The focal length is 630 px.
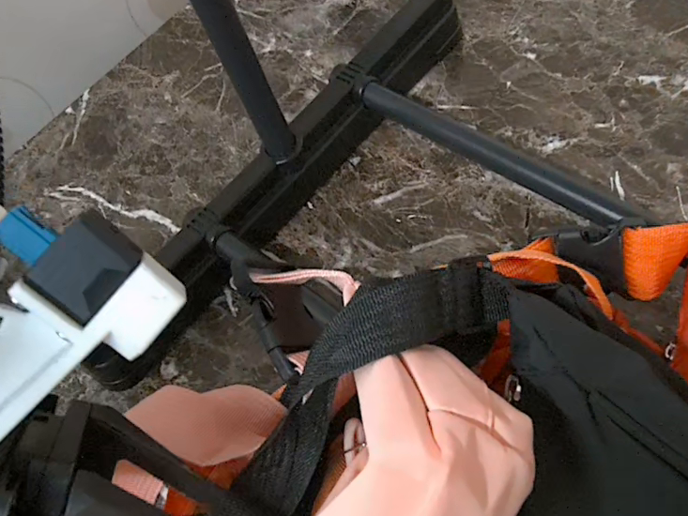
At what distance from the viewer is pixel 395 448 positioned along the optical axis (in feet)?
0.66

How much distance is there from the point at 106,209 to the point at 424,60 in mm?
284

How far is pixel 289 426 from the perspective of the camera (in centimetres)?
26.4

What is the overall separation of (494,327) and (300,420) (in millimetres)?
88

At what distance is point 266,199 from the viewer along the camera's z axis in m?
0.47

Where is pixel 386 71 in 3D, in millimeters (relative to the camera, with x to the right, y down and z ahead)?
(37, -133, 512)

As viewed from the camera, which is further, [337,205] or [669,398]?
[337,205]

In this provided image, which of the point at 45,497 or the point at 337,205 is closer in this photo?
the point at 45,497

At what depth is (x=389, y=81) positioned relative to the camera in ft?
1.67

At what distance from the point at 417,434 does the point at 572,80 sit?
14.93 inches

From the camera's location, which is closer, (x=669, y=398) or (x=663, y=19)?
(x=669, y=398)

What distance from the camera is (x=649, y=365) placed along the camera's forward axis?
22.1 cm

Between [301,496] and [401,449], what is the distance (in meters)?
0.07

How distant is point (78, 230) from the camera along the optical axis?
8.35 inches

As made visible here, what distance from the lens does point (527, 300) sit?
0.24 metres

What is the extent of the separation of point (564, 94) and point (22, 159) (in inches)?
18.72

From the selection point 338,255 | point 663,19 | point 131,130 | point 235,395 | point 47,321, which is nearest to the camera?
point 47,321

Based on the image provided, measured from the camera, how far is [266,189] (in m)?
0.47

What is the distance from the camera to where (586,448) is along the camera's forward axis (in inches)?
8.64

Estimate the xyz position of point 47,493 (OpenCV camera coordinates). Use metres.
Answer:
(-0.100, 0.076, 0.222)

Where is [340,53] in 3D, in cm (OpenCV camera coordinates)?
(0.2, -16.4, 58.4)

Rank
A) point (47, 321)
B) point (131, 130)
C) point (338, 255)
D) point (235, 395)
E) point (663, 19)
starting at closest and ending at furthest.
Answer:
point (47, 321), point (235, 395), point (338, 255), point (663, 19), point (131, 130)

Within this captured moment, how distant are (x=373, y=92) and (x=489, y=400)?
1.065 ft
